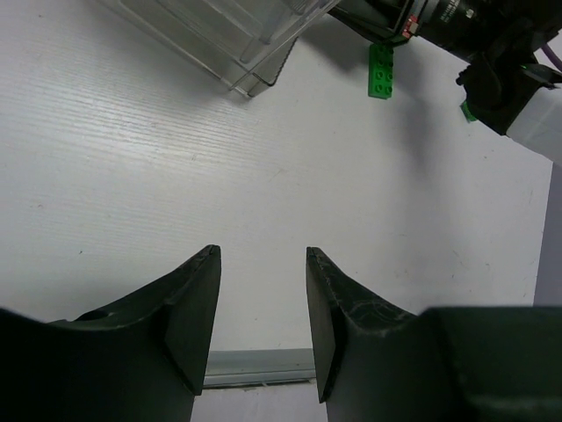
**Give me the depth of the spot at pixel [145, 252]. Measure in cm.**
33.9 cm

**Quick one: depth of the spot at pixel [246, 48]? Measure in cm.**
28.9 cm

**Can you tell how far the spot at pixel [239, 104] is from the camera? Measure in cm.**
37.0 cm

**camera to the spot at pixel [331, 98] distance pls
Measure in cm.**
41.9 cm

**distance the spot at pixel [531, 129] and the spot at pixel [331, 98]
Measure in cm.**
20.8 cm

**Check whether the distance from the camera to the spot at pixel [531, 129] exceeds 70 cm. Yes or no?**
No

